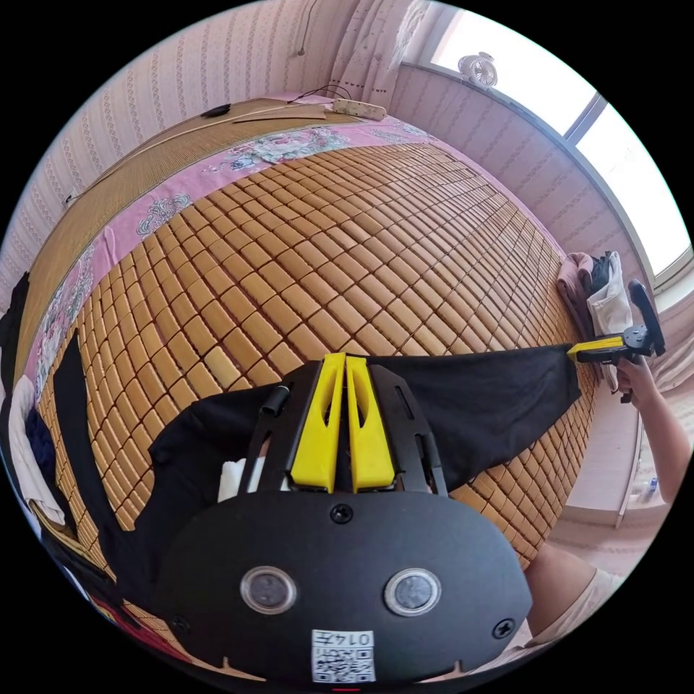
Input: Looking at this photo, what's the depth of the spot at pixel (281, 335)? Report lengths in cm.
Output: 18.9
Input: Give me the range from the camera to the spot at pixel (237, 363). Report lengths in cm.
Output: 17.5
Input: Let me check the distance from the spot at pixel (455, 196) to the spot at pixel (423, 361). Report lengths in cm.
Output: 41.1
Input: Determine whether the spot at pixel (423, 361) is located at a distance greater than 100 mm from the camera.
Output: yes
